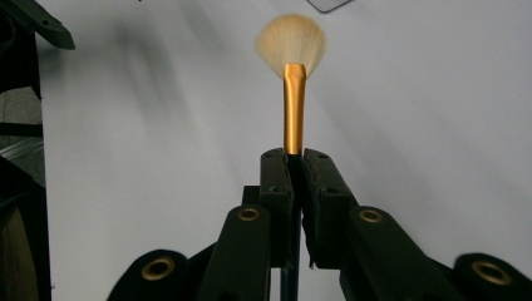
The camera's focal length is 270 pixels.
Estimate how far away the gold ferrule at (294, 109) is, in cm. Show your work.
Actual size ~ 3.0 cm
Endpoints: (294, 64), (294, 153)
Apparent size = 153 - 64 = 89 px
Depth = focal length * actual size / apparent size = 270 * 3.0 / 89 = 9.1 cm
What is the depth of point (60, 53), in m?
0.324
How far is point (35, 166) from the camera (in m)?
1.030
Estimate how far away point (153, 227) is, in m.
0.200
